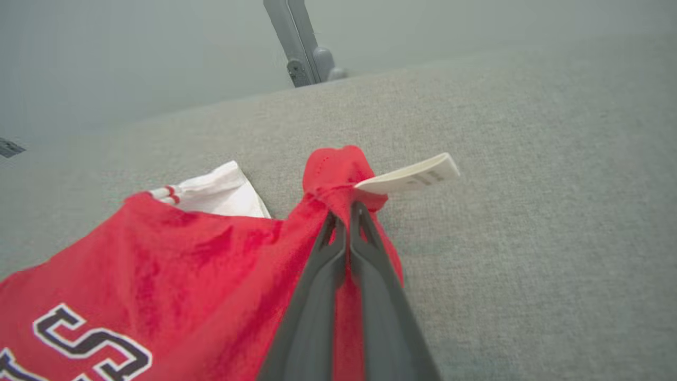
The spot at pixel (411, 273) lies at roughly 146 mm from the camera.
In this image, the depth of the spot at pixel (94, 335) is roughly 137 mm.
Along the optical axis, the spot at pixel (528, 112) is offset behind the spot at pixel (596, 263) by 64 mm.
